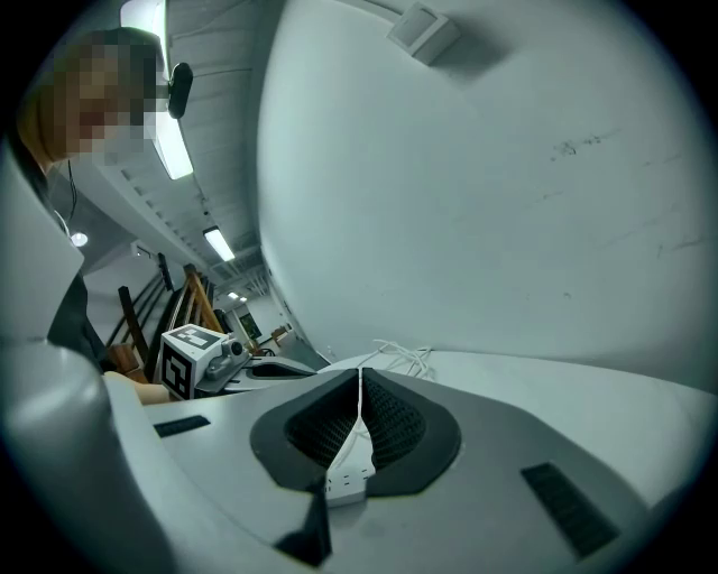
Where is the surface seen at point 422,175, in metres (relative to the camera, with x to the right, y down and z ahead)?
(0.117, -0.202, 0.267)

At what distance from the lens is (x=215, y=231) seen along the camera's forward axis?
1688 millimetres

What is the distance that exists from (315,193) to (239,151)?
1531 mm

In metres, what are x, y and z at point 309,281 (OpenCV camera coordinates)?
(-0.351, -0.025, 1.179)

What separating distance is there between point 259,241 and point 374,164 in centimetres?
304.3

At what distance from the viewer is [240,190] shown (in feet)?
5.647

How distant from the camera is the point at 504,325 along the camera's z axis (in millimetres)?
257

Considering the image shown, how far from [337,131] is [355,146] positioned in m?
0.088

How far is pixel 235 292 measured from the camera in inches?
147.78

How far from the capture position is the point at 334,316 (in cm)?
106.7

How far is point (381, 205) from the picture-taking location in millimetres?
378

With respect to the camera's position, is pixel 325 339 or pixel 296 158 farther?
pixel 325 339

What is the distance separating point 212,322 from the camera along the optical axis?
210.8cm

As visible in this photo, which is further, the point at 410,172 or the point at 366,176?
the point at 366,176

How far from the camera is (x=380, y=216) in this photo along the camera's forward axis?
398 mm

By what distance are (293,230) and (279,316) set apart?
3693 mm

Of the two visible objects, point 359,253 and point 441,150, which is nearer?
point 441,150
